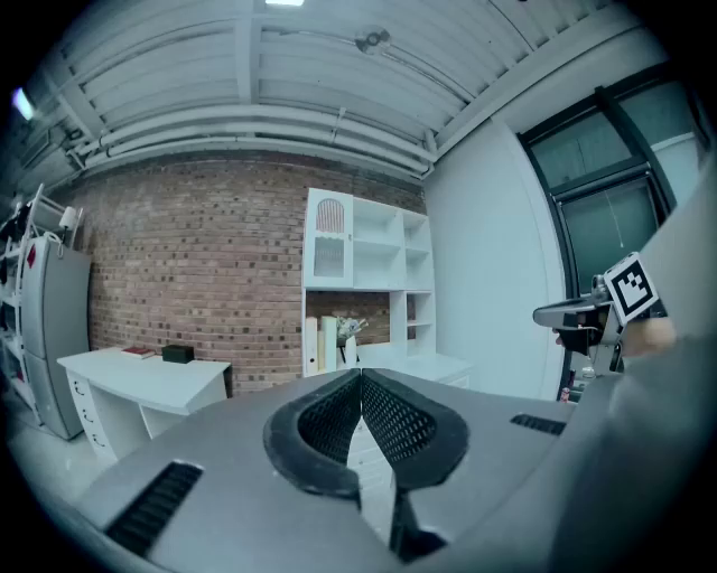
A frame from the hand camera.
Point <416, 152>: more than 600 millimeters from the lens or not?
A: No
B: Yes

B: Yes

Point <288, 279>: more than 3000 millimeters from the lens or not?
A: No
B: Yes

A: No

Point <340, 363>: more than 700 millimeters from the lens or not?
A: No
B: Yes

B: Yes

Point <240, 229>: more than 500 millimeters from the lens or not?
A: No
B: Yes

B: Yes

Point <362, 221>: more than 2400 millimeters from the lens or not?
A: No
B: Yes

A: No

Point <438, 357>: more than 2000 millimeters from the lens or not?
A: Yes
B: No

B: No

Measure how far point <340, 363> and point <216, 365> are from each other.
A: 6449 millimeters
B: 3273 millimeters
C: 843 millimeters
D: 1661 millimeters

C: 843 millimeters

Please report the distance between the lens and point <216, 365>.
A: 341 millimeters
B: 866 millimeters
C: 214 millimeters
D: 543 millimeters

B: 866 millimeters

